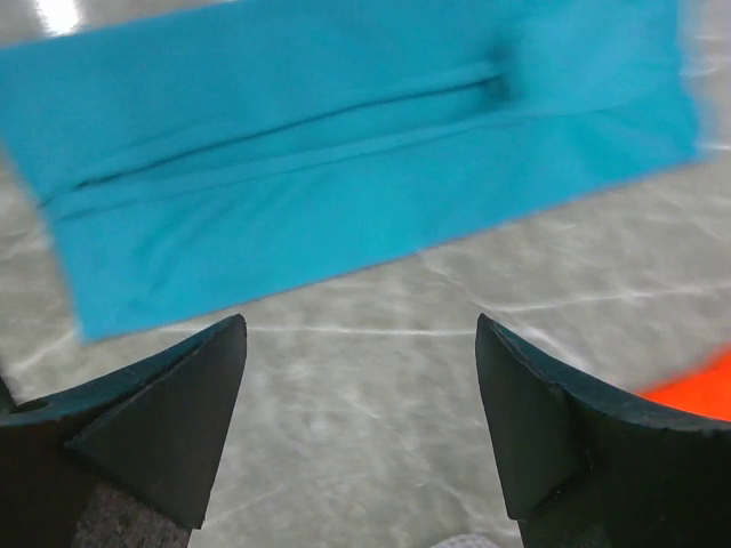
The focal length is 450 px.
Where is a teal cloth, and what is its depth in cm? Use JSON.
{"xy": [224, 154], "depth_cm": 34.6}
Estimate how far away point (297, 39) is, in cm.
34.3
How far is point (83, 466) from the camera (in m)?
0.068
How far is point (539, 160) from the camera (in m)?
0.404
